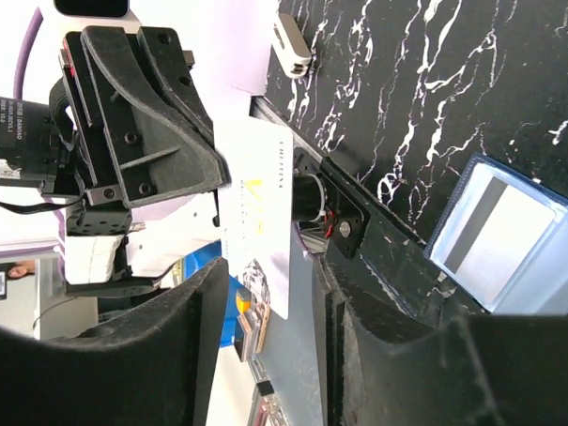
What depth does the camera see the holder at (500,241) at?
Approx. 26 cm.

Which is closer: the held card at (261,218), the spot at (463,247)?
The held card at (261,218).

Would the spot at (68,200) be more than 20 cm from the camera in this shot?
Yes.

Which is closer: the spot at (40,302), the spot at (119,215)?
The spot at (119,215).

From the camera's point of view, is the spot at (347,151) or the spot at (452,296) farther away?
The spot at (347,151).

